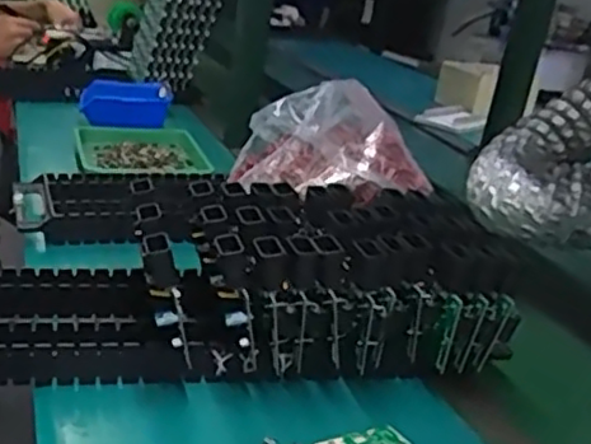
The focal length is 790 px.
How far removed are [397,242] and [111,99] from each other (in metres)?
0.710

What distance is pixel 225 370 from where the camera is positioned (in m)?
0.575

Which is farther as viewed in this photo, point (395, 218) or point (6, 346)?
point (395, 218)

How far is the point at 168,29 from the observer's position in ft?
4.643

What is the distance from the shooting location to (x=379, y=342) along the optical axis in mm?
571

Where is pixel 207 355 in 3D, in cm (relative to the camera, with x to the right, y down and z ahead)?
(-6.5, 9.9, 57.0)

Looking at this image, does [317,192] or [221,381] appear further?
[317,192]

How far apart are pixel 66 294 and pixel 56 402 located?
11.3 cm

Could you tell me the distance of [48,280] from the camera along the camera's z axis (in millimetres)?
641

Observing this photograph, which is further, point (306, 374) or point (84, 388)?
point (306, 374)

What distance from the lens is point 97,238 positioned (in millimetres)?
788

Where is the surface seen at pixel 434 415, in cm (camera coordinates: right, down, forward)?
(10.1, 14.2, 57.5)

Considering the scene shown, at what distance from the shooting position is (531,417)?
2.028 ft

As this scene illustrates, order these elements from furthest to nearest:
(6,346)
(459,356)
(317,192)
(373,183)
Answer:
(373,183)
(317,192)
(459,356)
(6,346)

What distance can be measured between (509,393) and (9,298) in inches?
16.08

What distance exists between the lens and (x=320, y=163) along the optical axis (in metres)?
0.918

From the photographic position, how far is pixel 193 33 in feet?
4.666

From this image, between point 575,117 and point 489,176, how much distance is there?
13.1cm

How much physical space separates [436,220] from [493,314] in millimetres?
101

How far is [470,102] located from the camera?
168.8 centimetres

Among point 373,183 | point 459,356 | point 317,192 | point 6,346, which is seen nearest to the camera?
point 6,346

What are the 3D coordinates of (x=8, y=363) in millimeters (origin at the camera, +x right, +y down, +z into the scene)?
(-203, 99, 533)

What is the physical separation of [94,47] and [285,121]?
77.5cm
